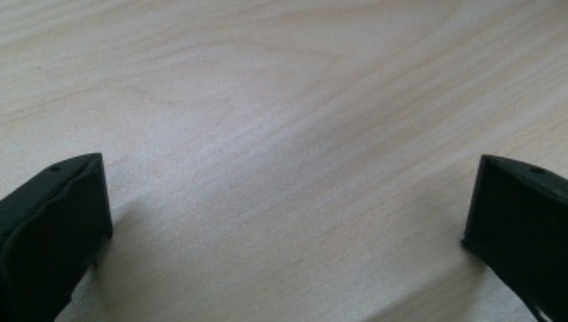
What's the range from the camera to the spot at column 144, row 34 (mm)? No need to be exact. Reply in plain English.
The spot at column 144, row 34 is at a depth of 123 millimetres.

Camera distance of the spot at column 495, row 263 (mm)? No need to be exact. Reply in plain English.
The spot at column 495, row 263 appears at a camera distance of 82 millimetres.

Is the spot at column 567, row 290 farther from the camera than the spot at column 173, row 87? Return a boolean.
false

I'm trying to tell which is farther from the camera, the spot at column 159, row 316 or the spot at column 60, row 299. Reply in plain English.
Comparing how far the spot at column 159, row 316 and the spot at column 60, row 299 are from the camera, the farther is the spot at column 159, row 316.

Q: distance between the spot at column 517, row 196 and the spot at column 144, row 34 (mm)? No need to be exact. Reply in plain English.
The real-world distance between the spot at column 517, row 196 and the spot at column 144, row 34 is approximately 117 millimetres.

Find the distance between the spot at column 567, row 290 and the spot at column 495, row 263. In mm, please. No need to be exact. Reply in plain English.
The segment joining the spot at column 567, row 290 and the spot at column 495, row 263 has a length of 16 millimetres.

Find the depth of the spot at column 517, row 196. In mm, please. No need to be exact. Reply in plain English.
The camera is separated from the spot at column 517, row 196 by 74 millimetres.

